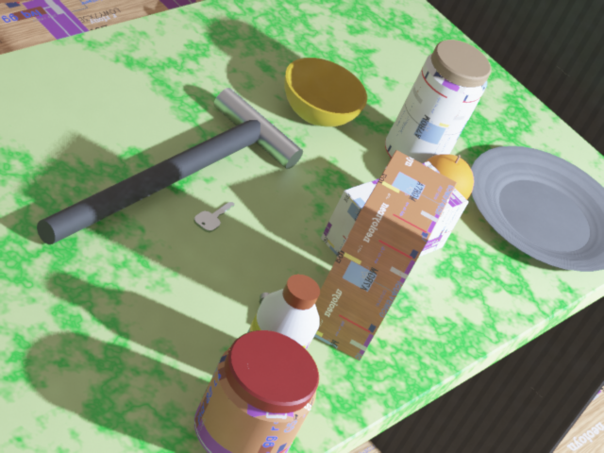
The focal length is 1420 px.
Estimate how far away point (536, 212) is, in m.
1.61
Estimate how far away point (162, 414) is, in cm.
122.7
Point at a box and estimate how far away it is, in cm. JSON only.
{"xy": [380, 253], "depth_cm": 126.9}
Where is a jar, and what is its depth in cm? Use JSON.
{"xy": [440, 101], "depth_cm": 151.3}
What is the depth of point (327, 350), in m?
1.35
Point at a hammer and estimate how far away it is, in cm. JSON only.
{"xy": [176, 168], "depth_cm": 142.3}
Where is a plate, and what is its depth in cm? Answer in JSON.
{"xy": [542, 206], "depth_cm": 161.9}
